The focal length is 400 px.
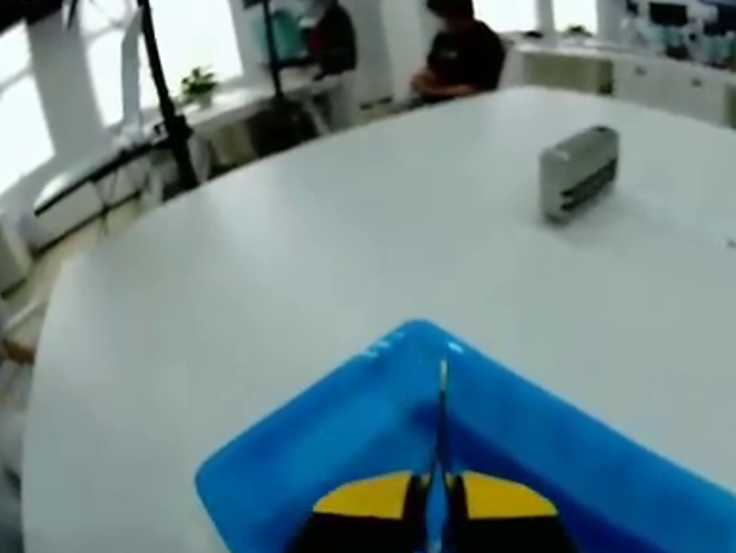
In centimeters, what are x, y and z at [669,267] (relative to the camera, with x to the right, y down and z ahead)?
(23.3, -0.8, 24.8)

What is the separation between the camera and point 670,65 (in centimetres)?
157.3

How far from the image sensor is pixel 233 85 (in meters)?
3.620

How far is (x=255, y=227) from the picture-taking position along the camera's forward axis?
44.1cm

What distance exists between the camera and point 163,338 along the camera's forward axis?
0.301 meters

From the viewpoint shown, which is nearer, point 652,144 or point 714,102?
point 652,144

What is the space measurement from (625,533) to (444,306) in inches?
7.27

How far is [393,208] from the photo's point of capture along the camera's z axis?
0.410m

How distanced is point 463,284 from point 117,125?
13.209 ft

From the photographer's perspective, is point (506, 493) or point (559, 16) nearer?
point (506, 493)

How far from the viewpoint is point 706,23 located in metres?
2.709

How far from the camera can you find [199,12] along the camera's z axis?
121.45 inches

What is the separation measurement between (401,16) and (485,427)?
3916 millimetres

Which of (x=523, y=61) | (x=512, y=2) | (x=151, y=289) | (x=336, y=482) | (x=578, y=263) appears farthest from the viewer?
(x=512, y=2)

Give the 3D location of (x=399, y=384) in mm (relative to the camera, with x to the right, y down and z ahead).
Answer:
(13, 49, 178)

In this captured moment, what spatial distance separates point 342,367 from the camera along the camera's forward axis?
0.167 metres

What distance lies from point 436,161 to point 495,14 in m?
5.011

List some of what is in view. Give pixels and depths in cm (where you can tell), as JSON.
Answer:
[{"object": "tweezers", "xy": [442, 427]}, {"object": "container", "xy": [599, 467], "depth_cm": 11.5}]
